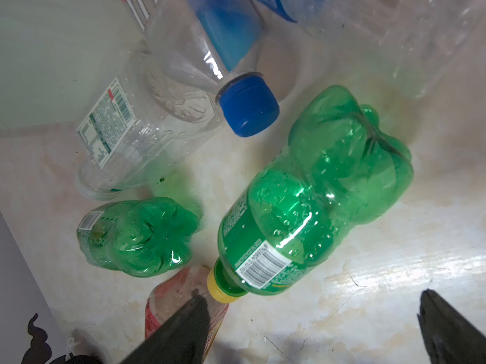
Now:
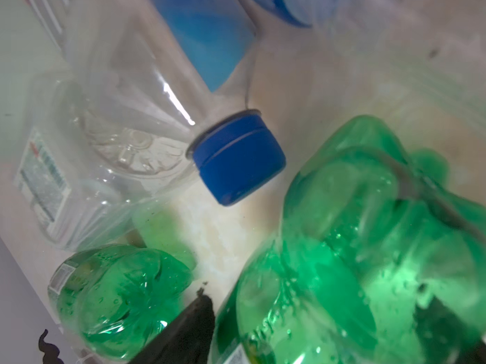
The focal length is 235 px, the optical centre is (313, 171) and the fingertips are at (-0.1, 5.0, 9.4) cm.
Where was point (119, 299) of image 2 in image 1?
[145, 225]
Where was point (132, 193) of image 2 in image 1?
[173, 131]
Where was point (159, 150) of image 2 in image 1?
[189, 107]
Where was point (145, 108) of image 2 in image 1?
[191, 69]
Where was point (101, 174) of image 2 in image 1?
[156, 112]
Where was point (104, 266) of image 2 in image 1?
[130, 206]
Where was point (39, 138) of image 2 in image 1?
[117, 85]
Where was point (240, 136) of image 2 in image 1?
[250, 87]
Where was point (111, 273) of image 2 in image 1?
[138, 207]
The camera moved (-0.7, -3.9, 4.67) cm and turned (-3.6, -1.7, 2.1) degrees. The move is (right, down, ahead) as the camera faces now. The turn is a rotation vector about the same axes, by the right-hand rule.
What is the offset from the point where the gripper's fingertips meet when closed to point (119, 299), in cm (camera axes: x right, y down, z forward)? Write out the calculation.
Match in image 1: (145, 225)
Lens distortion: small
With the camera's turn undone = (145, 225) rotated by (3.6, 1.7, -2.1) degrees = (159, 214)
Shift in y = 214 - 299 = -85 px
Pixels from centre = 214 - 171 = 43 px
Depth = (focal length * move down - pixels from centre * move ahead) / shift = (235 * (-3.9) - 43 * 4.67) / (-85) = (-916.5 - 200.81) / (-85) = -1117.31 / (-85) = 13.1 cm
Right of the camera ≈ -10.8 cm
Down from the camera ≈ 6.7 cm
From the fingertips = (right, down, depth) - fingertips = (-10.8, 6.7, 13.1) - (-0.1, 5.0, 9.4) = (-10.7, 1.7, 3.7) cm
Is that point where the fingertips would close? no
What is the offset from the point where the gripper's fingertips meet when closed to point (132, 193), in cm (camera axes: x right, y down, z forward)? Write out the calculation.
Match in image 1: (173, 131)
Lens distortion: small
With the camera's turn undone = (173, 131) rotated by (3.6, 1.7, -2.1) degrees = (179, 121)
Shift in y = 121 - 193 = -72 px
Pixels from centre = 121 - 171 = -50 px
Depth = (focal length * move down - pixels from centre * move ahead) / shift = (235 * (-3.9) - (-50) * 4.67) / (-72) = (-916.5 - (-233.5)) / (-72) = -683 / (-72) = 9.5 cm
Right of the camera = (x - centre x) * depth / focal length = (132 - 313) * 9.5 / 235 = -7.3 cm
Down from the camera = (y - centre y) * depth / focal length = (193 - 171) * 9.5 / 235 = 0.9 cm
From the fingertips = (right, down, depth) - fingertips = (-7.3, 0.9, 9.5) - (-0.1, 5.0, 9.4) = (-7.2, -4.1, 0.1) cm
Is that point where the fingertips would close? no
